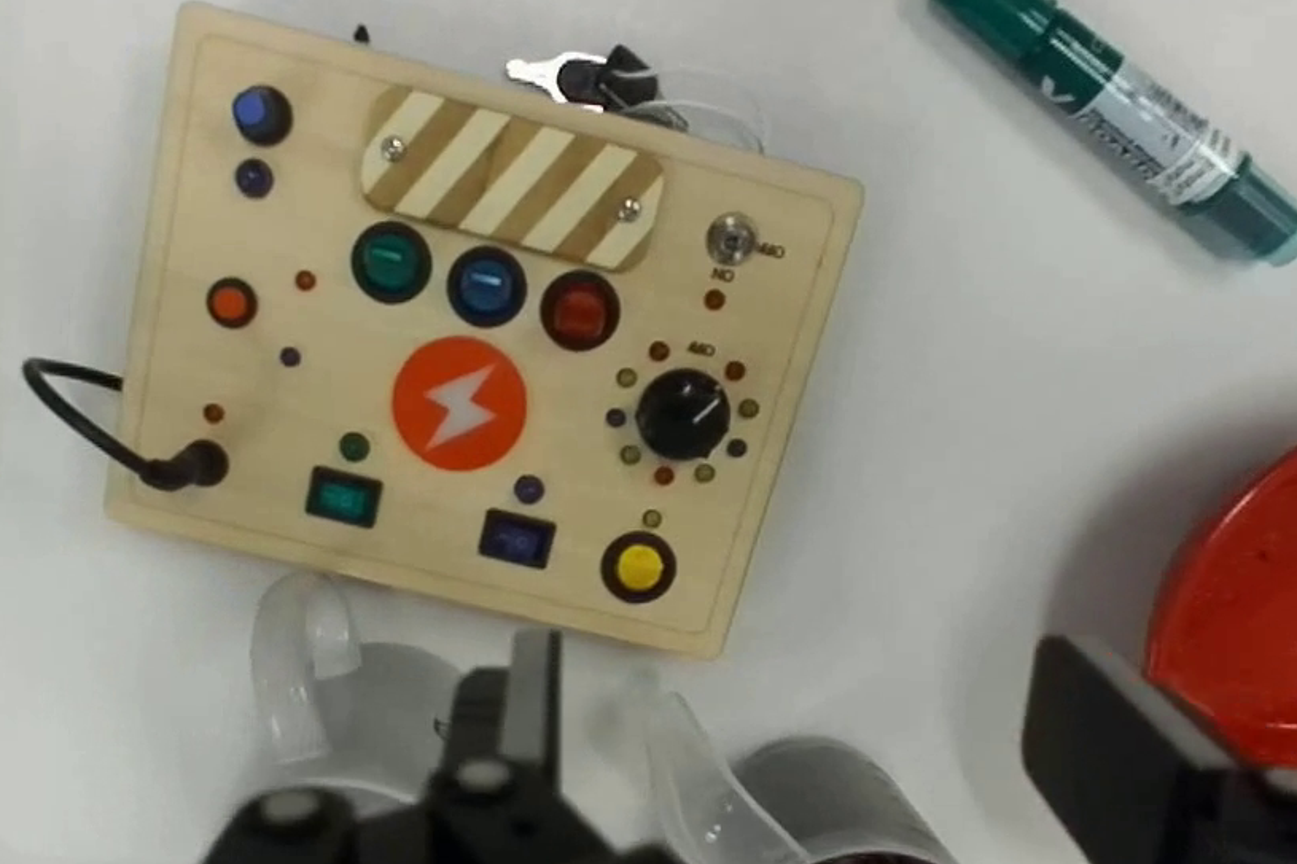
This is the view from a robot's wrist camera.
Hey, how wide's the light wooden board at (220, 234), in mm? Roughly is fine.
roughly 191 mm
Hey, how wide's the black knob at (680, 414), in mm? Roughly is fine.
roughly 26 mm
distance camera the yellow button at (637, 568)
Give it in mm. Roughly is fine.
roughly 354 mm
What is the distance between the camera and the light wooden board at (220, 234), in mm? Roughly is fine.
roughly 330 mm
